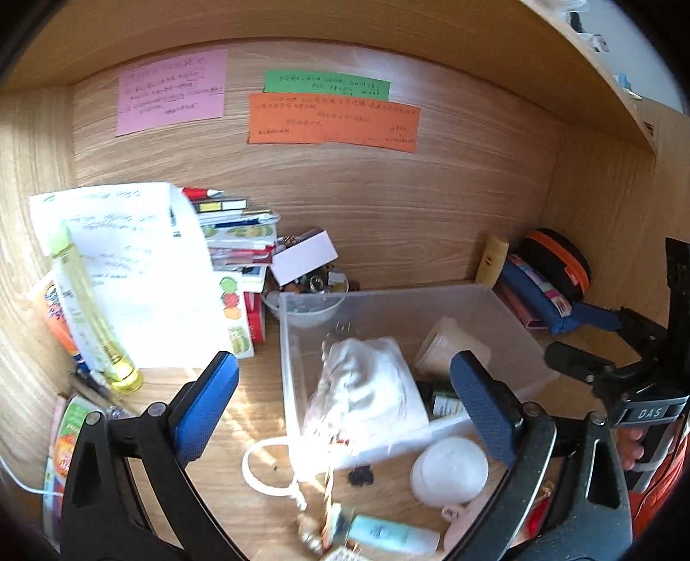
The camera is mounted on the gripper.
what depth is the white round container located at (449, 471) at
159 mm
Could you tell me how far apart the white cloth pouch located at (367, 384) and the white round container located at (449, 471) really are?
105 mm
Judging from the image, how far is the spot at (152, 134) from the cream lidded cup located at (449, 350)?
405 mm
